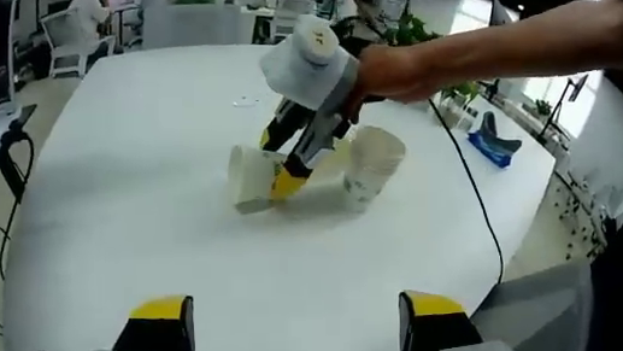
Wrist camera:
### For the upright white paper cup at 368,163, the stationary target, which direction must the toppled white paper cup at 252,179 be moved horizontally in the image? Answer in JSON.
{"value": "right"}

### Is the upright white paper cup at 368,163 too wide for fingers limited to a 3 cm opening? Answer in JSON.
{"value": true}

